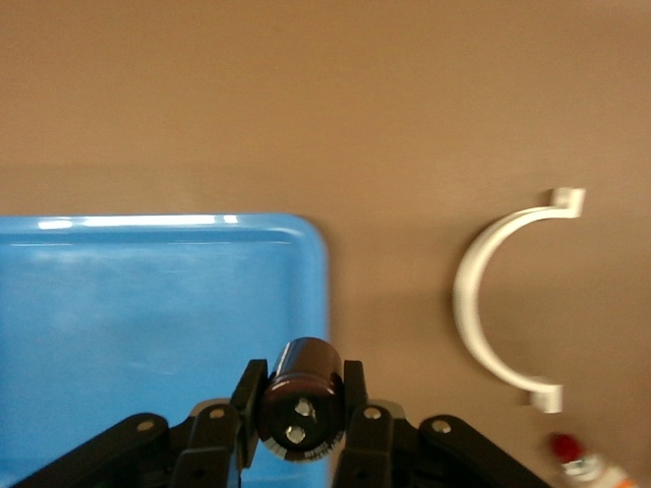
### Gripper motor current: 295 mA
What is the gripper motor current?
295 mA

### What's the minimum gripper opening that fits around the capacitor located at [299, 391]? Roughly is fine.
28 mm.

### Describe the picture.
A black gripper holds a dark brown cylinder with two metal terminals near a blue tray, with a white C-shaped piece and a blurry red-tipped object to the right.

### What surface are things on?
They are on a plain brown surface.

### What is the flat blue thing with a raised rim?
A plastic tray

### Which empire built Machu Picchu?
The Inca Empire built Machu Picchu.

